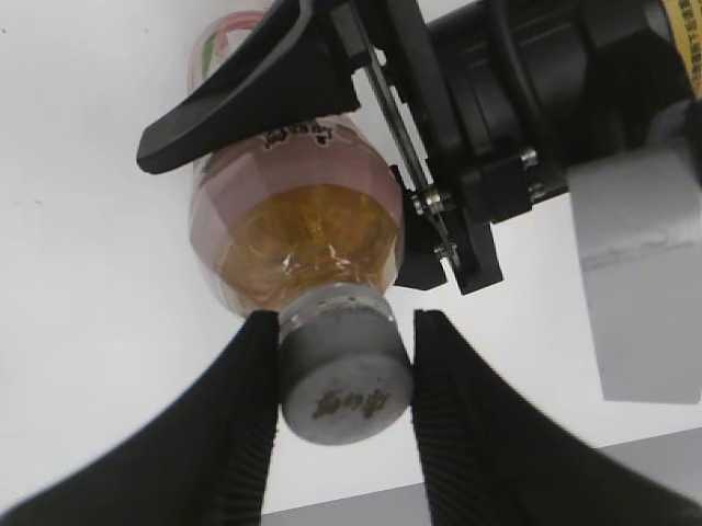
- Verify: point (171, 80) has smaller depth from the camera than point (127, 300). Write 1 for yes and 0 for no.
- 1
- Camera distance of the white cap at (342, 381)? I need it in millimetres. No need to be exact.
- 110 millimetres
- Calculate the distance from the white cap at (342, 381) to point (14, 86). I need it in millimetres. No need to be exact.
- 244 millimetres
